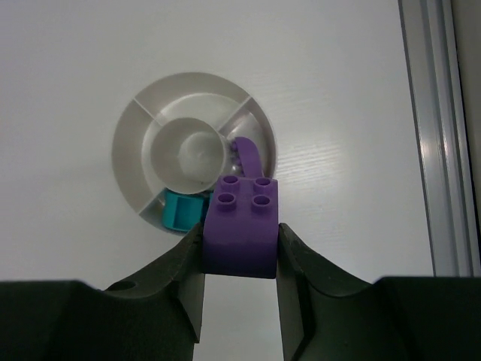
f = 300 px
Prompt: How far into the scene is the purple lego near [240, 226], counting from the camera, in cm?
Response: 12.4 cm

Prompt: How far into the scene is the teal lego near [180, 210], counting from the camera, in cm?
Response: 27.5 cm

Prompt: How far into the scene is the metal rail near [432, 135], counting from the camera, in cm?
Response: 35.9 cm

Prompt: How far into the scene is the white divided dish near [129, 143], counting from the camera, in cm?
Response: 29.2 cm

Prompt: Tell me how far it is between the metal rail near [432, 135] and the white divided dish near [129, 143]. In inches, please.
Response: 13.8 in

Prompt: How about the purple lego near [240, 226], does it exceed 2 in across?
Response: No

